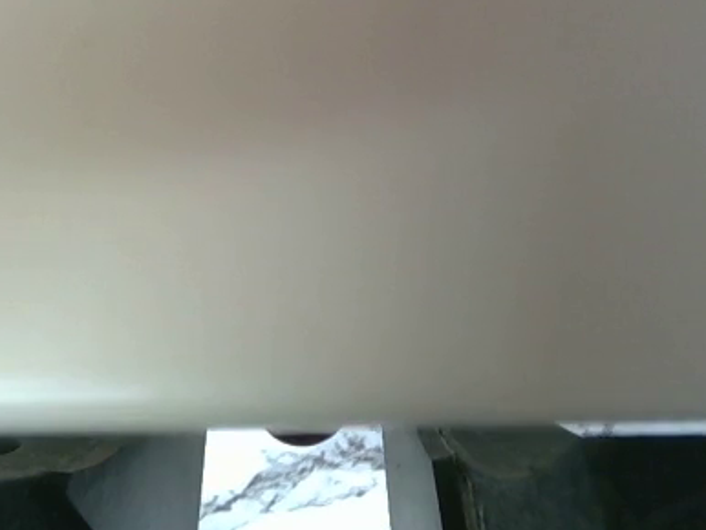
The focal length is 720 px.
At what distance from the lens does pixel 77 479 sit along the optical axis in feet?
0.206

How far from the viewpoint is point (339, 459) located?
0.255m

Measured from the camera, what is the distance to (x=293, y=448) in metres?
0.256

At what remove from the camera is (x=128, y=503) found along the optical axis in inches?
3.06

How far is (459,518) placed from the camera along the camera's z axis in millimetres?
59

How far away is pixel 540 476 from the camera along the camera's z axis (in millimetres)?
44

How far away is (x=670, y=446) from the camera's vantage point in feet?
0.115
